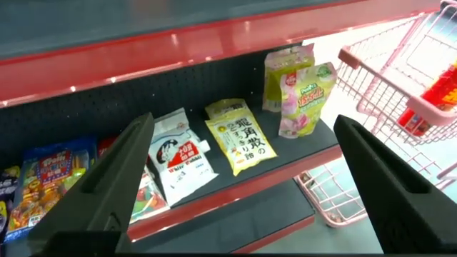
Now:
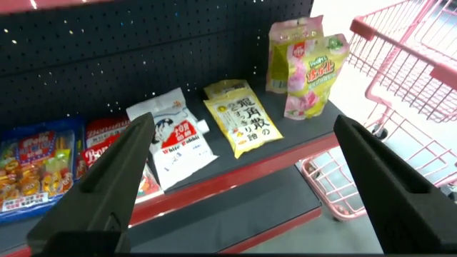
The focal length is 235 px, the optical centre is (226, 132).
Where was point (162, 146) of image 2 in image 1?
[168, 166]
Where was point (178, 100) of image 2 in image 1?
[182, 121]
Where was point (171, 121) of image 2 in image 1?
[175, 142]
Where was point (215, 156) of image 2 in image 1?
[215, 174]
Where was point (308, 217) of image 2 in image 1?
[303, 224]
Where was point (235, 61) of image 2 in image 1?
[234, 83]
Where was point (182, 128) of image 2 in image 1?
[186, 149]
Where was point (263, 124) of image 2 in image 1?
[259, 143]
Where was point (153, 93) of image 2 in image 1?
[159, 114]
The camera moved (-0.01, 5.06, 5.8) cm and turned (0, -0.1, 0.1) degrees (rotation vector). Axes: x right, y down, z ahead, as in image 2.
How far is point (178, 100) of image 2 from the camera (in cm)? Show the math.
Match in image 1: (182, 121)
Lens distortion: small
With the camera's turn undone = (182, 121) rotated by (0, 0.1, -0.1) degrees = (182, 121)
Disparity in y = 121 − 100 = 21 px
Pixels from centre = 121 − 132 = -11 px
Depth = (focal length × move down − pixels from centre × move ahead) ÷ disparity = (235 × 5.06 − (-11) × 5.8) ÷ 21 = (1189.1 − (-63.8)) ÷ 21 = 1252.9 ÷ 21 = 59.7 cm
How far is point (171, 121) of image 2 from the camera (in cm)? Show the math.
Match in image 1: (175, 142)
Lens distortion: small
With the camera's turn undone = (175, 142) rotated by (0, 0.1, -0.1) degrees = (175, 142)
Disparity in y = 142 − 121 = 21 px
Pixels from centre = 142 − 132 = 10 px
Depth = (focal length × move down − pixels from centre × move ahead) ÷ disparity = (235 × 5.06 − 10 × 5.8) ÷ 21 = (1189.1 − 58) ÷ 21 = 1131.1 ÷ 21 = 53.9 cm
